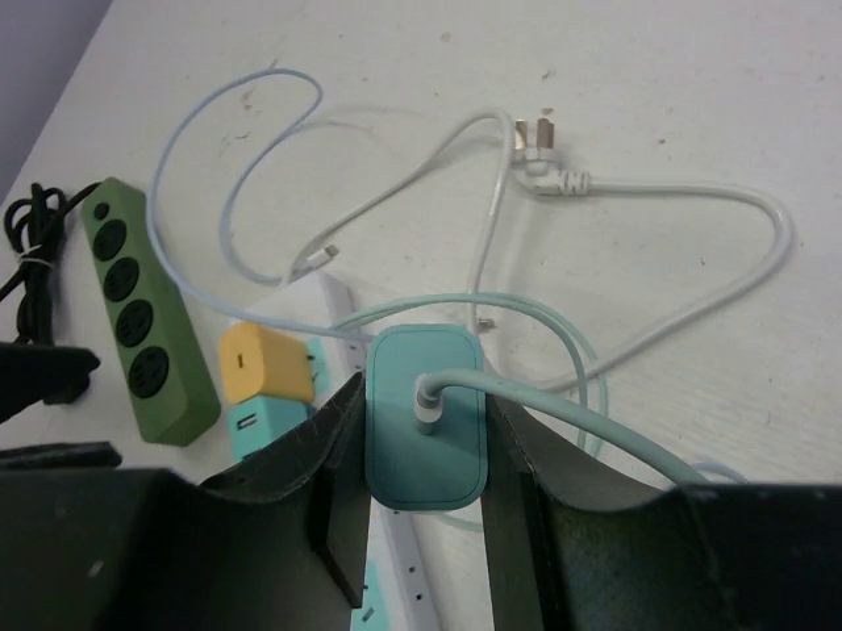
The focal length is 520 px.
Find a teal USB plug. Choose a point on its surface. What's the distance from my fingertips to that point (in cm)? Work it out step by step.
Where the fingertips would meet: at (426, 386), depth ≈ 14.9 cm
Teal USB plug: at (261, 420), depth ≈ 24.7 cm
Forward = object depth − fingertip depth = 24.7 − 14.9 = 9.8 cm
Right of the fingertips ≈ -8.0 cm
Down from the fingertips ≈ 2.8 cm
Distance = √(forward² + right² + down²) = √(9.8² + (-8.0)² + 2.8²) = 13.0 cm
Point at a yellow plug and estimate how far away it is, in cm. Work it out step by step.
Location: (265, 362)
Opposite edges: (220, 362), (308, 362)
Size in the image = 308 − 220 = 88 px
Actual size ≈ 4.7 cm
Depth = focal length × actual size ÷ size in the image = 520 × 4.7 ÷ 88 = 27.8 cm
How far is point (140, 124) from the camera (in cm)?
49.5
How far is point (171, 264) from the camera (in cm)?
42.0
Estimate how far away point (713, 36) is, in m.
0.285
